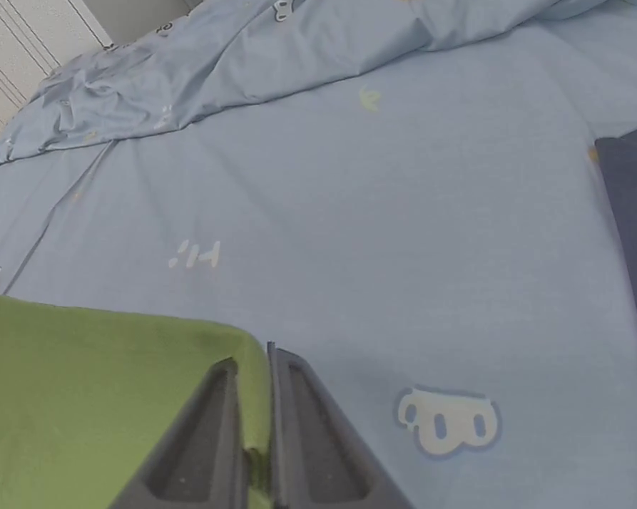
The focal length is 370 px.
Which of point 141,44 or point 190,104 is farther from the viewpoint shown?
point 141,44

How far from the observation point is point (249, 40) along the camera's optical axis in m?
0.42

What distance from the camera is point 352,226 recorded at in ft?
0.91

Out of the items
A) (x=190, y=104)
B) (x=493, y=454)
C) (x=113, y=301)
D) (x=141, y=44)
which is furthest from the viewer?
(x=141, y=44)

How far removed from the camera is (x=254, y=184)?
342 millimetres

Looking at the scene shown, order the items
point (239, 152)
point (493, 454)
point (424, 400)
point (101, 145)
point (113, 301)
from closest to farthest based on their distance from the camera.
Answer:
point (493, 454) → point (424, 400) → point (113, 301) → point (239, 152) → point (101, 145)

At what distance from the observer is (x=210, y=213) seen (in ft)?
1.12

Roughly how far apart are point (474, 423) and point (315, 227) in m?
0.17

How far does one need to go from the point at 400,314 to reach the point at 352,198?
0.10 m

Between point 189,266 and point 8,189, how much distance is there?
2.141 ft

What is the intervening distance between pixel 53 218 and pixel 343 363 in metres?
0.47

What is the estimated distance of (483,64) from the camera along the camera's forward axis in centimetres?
32.0

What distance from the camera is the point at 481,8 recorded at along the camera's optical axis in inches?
12.52

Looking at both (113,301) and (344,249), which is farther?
(113,301)

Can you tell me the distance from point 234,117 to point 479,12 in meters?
0.31

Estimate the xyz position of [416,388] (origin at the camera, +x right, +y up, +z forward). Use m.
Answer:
(0.054, -0.073, 0.203)

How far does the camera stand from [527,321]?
0.655 feet

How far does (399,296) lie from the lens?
235mm

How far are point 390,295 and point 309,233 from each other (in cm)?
8.2

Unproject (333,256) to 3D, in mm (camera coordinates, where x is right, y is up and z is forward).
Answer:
(11, -1, 268)

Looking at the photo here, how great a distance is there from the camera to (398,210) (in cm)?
27.0

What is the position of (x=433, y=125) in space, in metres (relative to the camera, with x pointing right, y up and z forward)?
(0.101, 0.105, 0.301)

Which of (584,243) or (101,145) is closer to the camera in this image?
(584,243)
